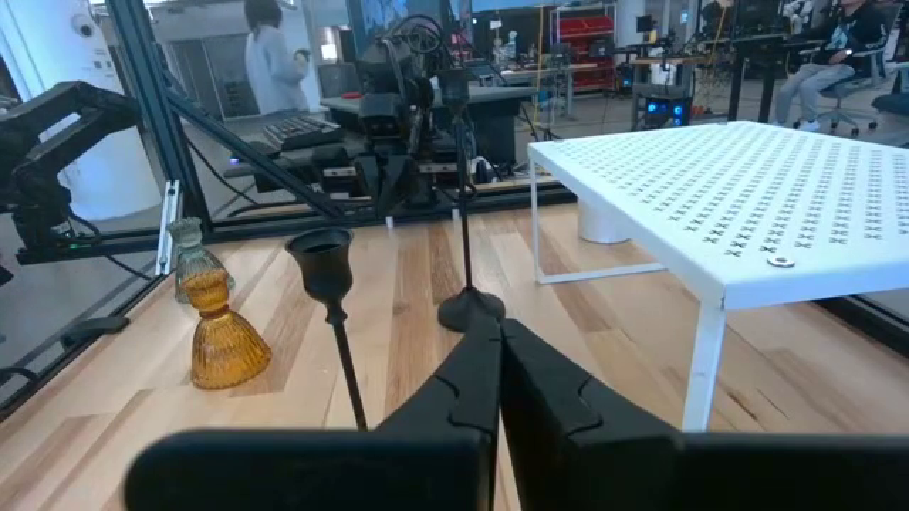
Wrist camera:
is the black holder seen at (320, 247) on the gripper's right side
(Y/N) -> N
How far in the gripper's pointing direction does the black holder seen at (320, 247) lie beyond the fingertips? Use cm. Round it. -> 11
